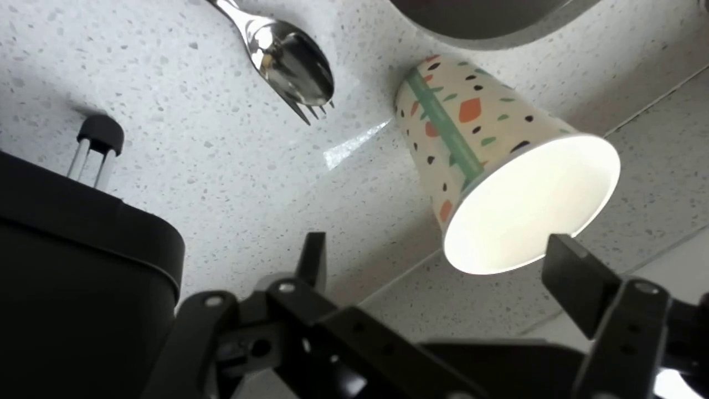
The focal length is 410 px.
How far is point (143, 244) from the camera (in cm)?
17.6
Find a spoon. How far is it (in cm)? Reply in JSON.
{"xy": [286, 56], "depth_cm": 19.9}
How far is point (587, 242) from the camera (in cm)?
31.6
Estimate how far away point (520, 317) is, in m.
0.32
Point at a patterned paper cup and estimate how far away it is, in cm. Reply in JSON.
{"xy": [518, 173], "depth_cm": 17.6}
